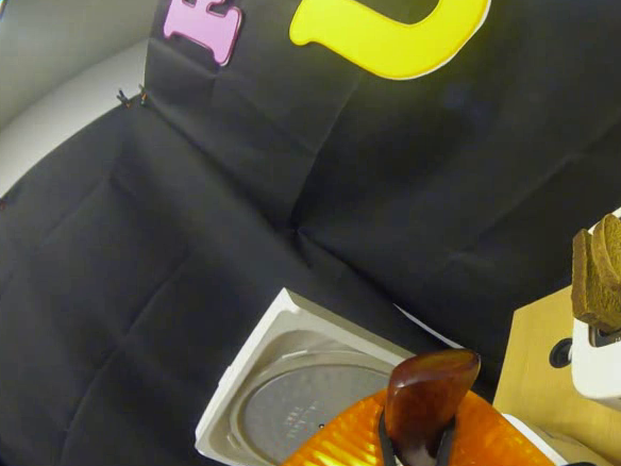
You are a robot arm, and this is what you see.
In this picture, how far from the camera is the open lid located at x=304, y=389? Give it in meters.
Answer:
Its depth is about 0.264 meters.
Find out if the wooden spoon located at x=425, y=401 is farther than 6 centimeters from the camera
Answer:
yes
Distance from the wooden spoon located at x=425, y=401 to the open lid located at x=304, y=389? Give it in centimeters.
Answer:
It's about 20.6 centimeters.
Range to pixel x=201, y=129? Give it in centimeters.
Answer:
Close to 71.0 centimeters.
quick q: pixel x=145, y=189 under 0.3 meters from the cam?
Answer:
no
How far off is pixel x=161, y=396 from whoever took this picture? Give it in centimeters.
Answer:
Looks like 73.3 centimeters.
